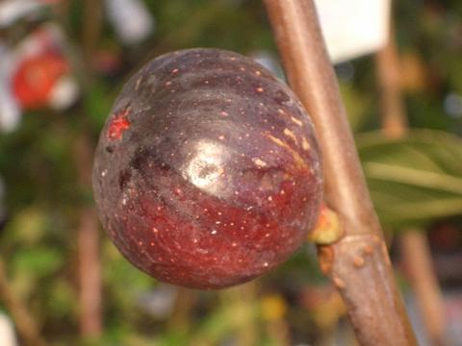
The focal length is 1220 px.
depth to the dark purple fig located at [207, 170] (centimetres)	21.2
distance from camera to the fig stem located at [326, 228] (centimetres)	22.5
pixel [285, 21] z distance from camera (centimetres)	22.1
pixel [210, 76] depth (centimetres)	22.0
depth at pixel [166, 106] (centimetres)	21.8
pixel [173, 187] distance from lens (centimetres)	21.2
